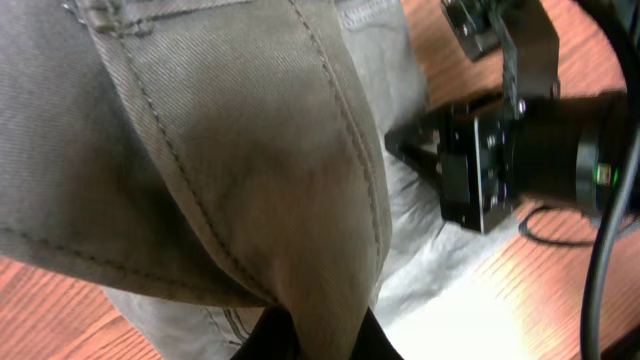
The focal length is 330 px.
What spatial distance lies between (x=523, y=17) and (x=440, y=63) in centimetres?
10.2

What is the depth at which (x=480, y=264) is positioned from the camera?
30.2 centimetres

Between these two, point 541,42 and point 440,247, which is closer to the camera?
point 541,42

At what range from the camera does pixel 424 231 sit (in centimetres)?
28.2

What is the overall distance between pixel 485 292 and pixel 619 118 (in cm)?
21.9

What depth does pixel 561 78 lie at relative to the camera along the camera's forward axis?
0.909 feet

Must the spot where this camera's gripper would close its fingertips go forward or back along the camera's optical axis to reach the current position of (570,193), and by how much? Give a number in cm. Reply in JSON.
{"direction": "forward", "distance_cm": 5.5}

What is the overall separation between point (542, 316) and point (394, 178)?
0.221 meters

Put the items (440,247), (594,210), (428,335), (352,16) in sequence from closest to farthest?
(594,210) < (352,16) < (440,247) < (428,335)

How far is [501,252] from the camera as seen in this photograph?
11.93 inches

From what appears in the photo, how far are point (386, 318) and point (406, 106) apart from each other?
0.615 ft

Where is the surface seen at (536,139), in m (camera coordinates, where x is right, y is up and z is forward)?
(0.105, 0.020, 0.158)

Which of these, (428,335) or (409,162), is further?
(428,335)

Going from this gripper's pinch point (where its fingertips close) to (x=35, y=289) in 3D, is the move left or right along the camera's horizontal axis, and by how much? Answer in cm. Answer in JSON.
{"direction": "left", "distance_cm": 22.1}

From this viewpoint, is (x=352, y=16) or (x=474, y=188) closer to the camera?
(x=474, y=188)

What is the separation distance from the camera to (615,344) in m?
0.337

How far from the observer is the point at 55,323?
0.843 feet

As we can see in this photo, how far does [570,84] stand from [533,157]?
0.180 m

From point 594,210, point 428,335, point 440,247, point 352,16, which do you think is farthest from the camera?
point 428,335

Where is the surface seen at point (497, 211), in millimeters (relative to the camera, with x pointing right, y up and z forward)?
(96, -17, 176)

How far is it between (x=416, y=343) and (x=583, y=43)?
30.5 centimetres

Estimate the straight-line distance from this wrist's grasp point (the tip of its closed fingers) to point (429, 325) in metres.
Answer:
0.256

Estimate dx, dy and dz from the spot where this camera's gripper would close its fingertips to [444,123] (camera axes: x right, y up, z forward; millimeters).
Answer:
(71, 66, 90)

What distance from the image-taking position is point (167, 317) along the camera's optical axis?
0.813ft

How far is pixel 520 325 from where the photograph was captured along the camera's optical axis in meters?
0.323

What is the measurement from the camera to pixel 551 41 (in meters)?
0.167

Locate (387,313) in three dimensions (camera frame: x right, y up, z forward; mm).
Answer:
(60, -120, 292)
